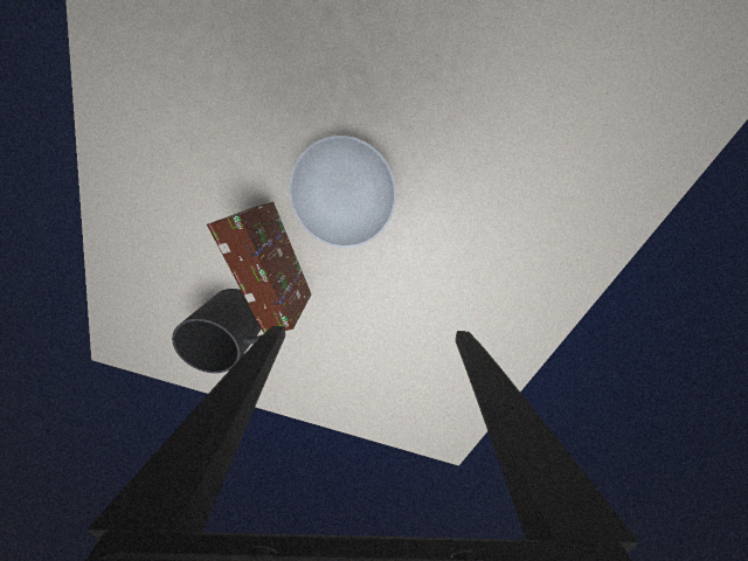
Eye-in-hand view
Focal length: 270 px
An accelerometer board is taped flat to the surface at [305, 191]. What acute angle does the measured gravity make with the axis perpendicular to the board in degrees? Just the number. 39
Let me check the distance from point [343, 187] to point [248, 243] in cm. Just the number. 13.3
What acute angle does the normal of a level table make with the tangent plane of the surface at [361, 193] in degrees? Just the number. 90
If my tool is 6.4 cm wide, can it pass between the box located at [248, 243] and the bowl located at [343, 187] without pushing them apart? No.
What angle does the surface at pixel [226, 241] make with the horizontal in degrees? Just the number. 0
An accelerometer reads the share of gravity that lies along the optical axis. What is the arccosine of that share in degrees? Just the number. 24
